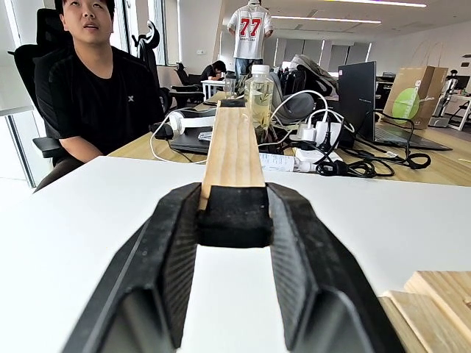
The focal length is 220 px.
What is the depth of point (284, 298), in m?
0.07
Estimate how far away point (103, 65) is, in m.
0.87
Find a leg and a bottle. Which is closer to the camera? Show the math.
Leg: at (66, 165), depth ≈ 81.8 cm
Bottle: at (259, 86), depth ≈ 50.9 cm
Depths: 50.9 < 81.8
Closer to the camera: bottle
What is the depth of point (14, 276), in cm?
20.9
